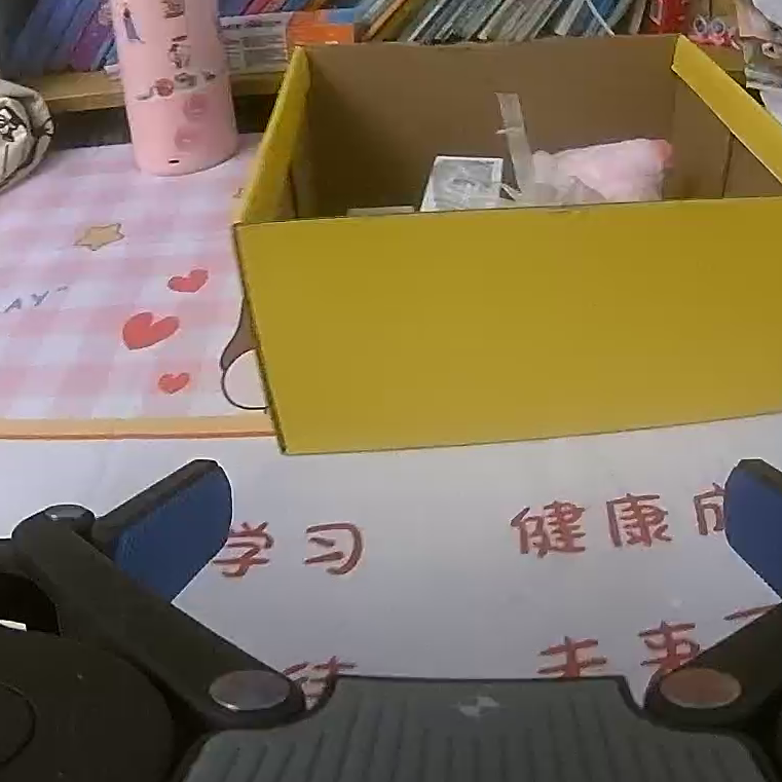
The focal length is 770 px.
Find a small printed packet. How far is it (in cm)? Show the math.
Position in the image: (466, 183)
Edge pixels: (426, 184), (504, 184)
Span in pixels = 504 - 426 = 78 px
Physical span ≈ 4.2 cm
Depth = focal length * physical span / span in pixels = 770 * 4.2 / 78 = 41.5 cm
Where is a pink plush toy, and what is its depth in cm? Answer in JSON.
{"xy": [608, 168], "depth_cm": 38.9}
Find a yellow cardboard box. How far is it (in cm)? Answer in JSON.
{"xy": [543, 310], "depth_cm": 29.3}
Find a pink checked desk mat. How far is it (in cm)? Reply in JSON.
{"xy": [16, 259], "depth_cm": 46.3}
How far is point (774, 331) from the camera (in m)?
0.313
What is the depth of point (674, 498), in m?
0.307
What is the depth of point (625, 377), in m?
0.318
